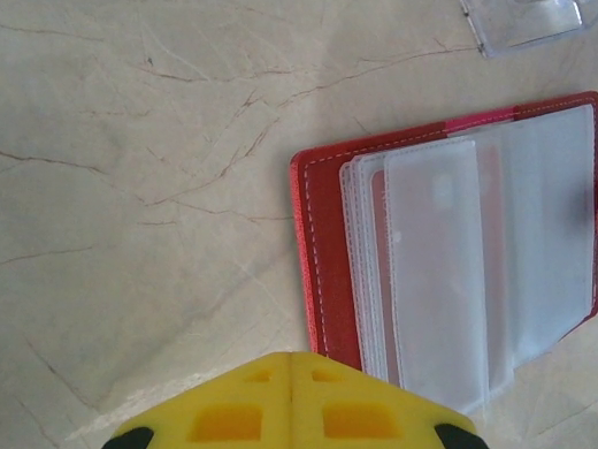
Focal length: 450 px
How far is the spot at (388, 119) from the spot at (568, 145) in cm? 9.9 cm
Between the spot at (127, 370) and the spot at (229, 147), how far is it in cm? 5.7 cm
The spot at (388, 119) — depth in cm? 13.8 cm
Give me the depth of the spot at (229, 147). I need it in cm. 11.0 cm
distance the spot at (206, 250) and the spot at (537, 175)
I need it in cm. 13.8 cm
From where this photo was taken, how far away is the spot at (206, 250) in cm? 11.0 cm
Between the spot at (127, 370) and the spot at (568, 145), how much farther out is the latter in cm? 8.5 cm
